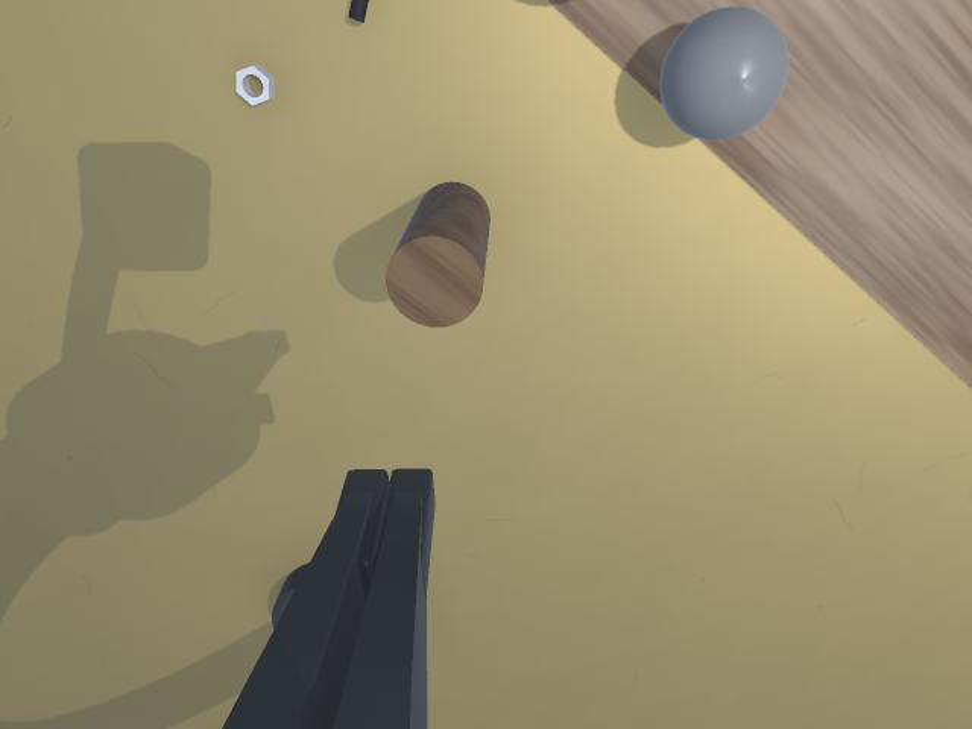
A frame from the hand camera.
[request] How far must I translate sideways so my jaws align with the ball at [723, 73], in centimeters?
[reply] Roughly 9.7cm right.
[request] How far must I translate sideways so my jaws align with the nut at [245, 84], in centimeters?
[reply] Roughly 7.7cm left.
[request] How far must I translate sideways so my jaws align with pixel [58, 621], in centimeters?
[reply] Roughly 28.8cm left.
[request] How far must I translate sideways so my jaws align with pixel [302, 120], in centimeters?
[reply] Roughly 5.7cm left.
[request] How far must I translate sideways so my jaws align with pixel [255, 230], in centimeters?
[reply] Roughly 8.6cm left.
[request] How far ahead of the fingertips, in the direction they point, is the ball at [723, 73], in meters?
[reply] About 0.125m along the axis.
